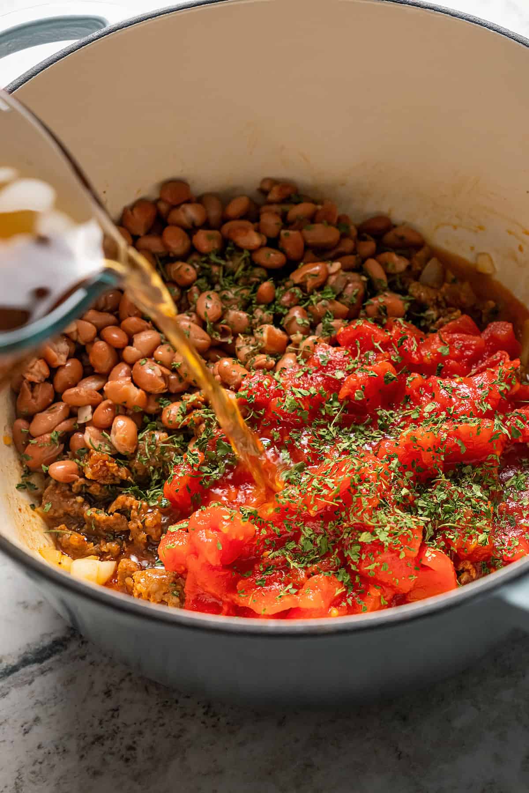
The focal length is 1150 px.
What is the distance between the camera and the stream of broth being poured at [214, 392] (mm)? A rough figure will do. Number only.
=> 518
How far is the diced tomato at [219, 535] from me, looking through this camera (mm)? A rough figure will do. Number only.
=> 497
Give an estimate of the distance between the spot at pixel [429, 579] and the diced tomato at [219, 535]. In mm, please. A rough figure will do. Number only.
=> 92
